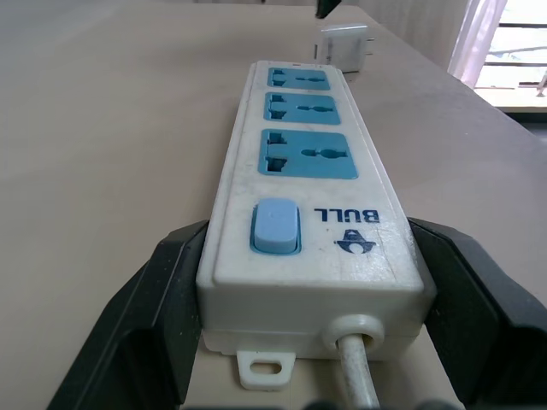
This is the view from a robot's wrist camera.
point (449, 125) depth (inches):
9
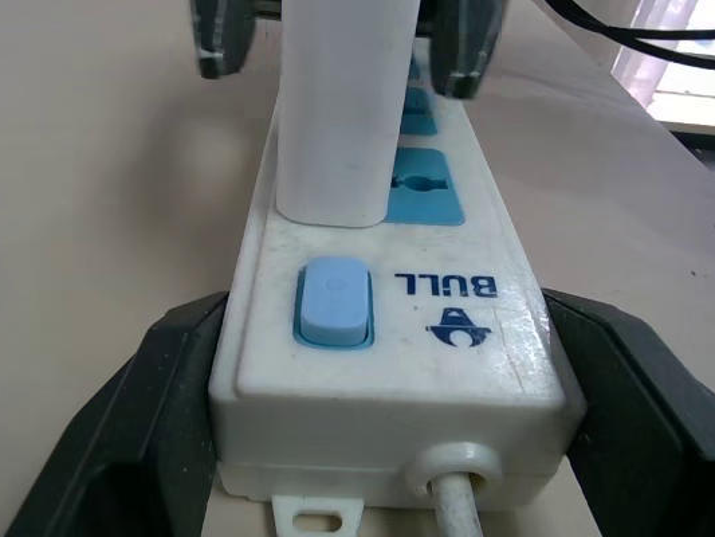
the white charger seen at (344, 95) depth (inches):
4
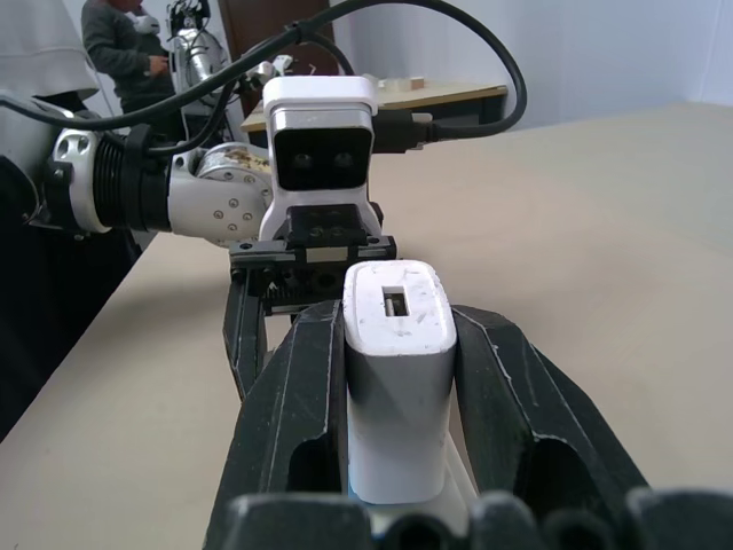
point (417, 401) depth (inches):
4
